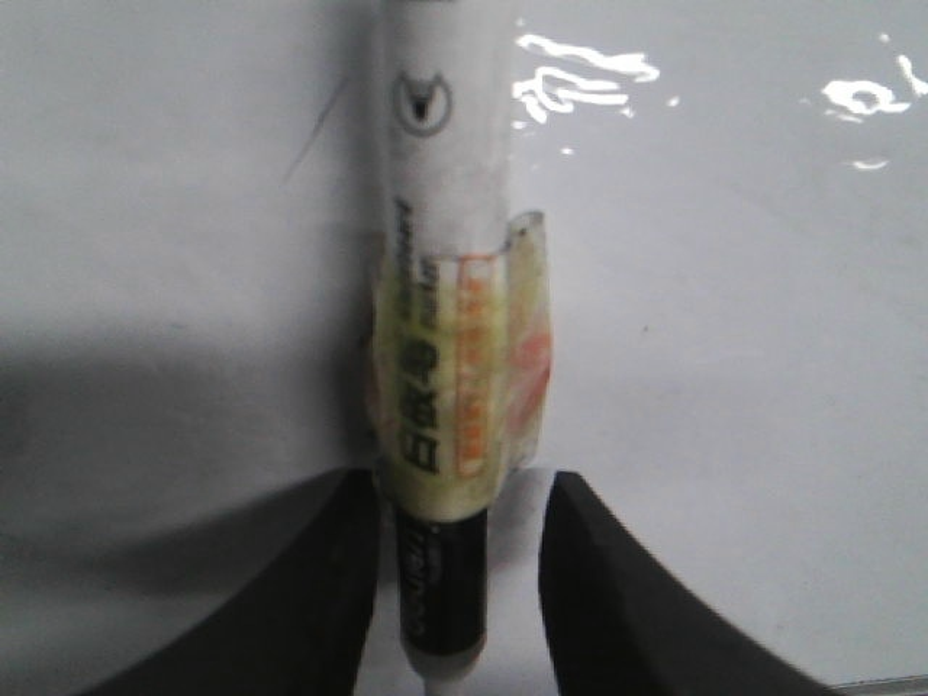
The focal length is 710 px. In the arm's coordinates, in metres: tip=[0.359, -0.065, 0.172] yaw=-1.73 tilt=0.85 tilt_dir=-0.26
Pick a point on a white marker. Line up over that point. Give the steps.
White marker: at (441, 363)
Spot straight below the gripper: (462, 522)
Offset right in the image ~ -0.008 m
Offset up in the image ~ 0.011 m
Image right, in the arm's axes = (cos(yaw), sin(yaw)) = (cos(-1.73), sin(-1.73)) = (-0.159, -0.987)
Image up, in the arm's axes = (-sin(yaw), cos(yaw)) = (0.987, -0.159)
Move = offset right * image right + offset up * image up = -0.008 * (-0.159, -0.987) + 0.011 * (0.987, -0.159) = (0.012, 0.006) m
Target = tip + move = (0.359, -0.065) + (0.012, 0.006) = (0.371, -0.059) m
Length of the move = sqrt(0.012**2 + 0.006**2) = 0.013 m
Lined up already (within 0.02 m)? 0.013 < 0.02, so yes
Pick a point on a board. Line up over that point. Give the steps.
Board: at (725, 292)
Spot straight below the gripper: (462, 522)
Offset right in the image ~ 0.043 m
Offset up in the image ~ 0.036 m
Image right, in the arm's axes = (cos(yaw), sin(yaw)) = (cos(-1.73), sin(-1.73)) = (-0.159, -0.987)
Image up, in the arm's axes = (-sin(yaw), cos(yaw)) = (0.987, -0.159)
Move = offset right * image right + offset up * image up = 0.043 * (-0.159, -0.987) + 0.036 * (0.987, -0.159) = (0.029, -0.048) m
Target = tip + move = (0.359, -0.065) + (0.029, -0.048) = (0.388, -0.113) m
Length of the move = sqrt(0.029**2 + (-0.048)**2) = 0.056 m
Lined up already (within 0.02 m)? 0.056 >= 0.02, so no
